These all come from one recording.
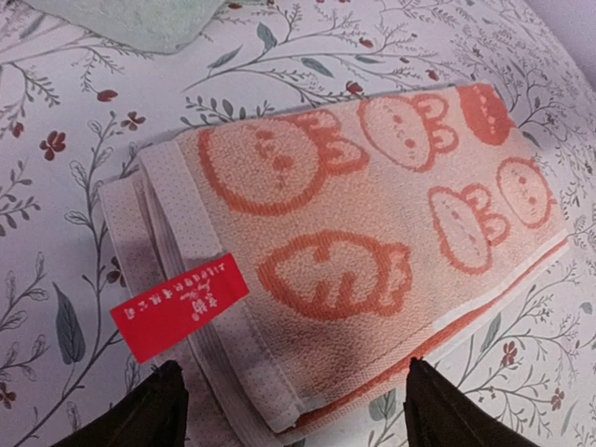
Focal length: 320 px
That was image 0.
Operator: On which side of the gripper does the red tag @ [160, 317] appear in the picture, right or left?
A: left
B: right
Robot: A: left
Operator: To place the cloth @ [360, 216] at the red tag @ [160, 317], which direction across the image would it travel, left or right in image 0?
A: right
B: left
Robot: B: left
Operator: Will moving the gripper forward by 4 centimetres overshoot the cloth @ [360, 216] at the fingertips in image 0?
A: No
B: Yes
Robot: A: No
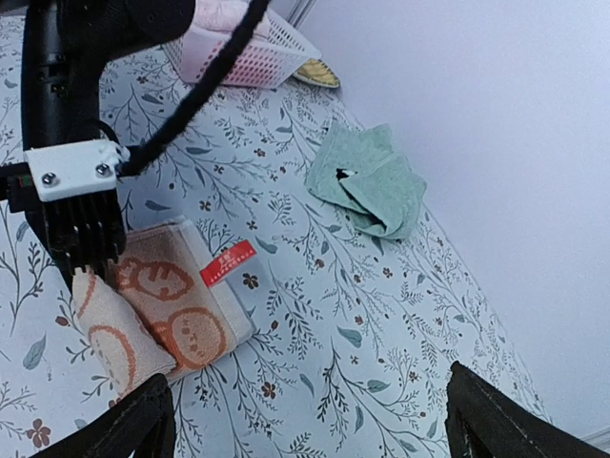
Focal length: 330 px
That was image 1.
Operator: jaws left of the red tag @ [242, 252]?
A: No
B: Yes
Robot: A: No
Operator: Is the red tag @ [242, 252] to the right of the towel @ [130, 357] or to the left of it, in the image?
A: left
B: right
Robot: B: right
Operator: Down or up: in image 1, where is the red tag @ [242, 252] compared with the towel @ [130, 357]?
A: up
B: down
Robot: A: up
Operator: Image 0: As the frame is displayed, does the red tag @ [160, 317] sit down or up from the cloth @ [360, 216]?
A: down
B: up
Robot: A: down
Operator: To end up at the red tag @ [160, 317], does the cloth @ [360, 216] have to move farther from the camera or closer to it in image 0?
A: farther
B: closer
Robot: B: closer
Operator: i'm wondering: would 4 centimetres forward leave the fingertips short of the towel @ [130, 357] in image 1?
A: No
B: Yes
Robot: B: Yes
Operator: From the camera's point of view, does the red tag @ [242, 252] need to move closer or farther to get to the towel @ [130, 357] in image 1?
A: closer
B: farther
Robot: A: closer
